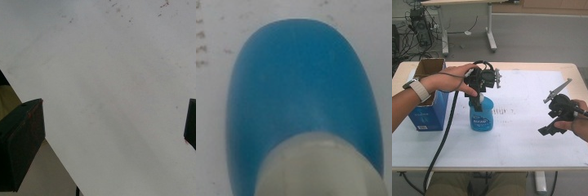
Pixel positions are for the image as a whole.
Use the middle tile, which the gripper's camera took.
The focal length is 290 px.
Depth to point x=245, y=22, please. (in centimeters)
Approximately 24.0 centimeters.
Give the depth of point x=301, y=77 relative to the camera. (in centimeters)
I'd say 8.7 centimeters.
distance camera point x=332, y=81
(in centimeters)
Point x=332, y=81 sits about 8.9 centimeters away.
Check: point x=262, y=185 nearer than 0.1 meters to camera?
Yes
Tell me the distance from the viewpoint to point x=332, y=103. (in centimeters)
8.5 centimeters.
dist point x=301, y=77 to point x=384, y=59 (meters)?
Best guess: 0.189 meters.
